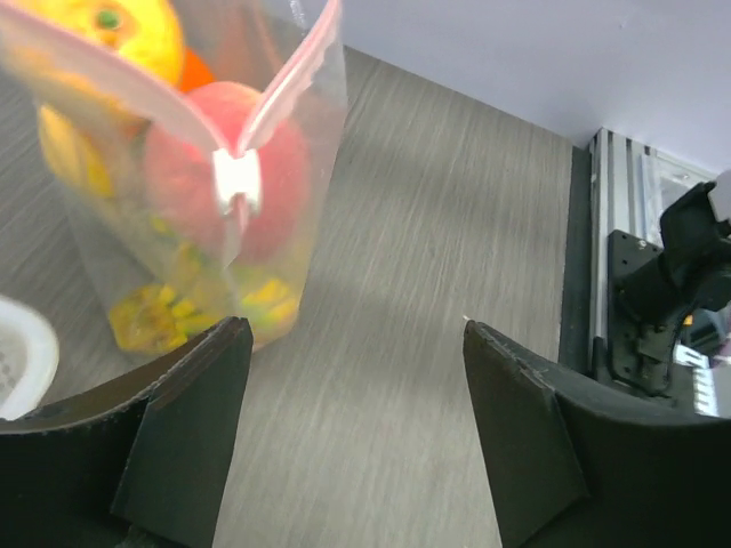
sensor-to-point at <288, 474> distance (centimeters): 32.2
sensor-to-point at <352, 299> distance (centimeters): 41.2
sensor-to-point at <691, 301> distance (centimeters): 40.4
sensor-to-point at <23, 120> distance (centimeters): 43.4
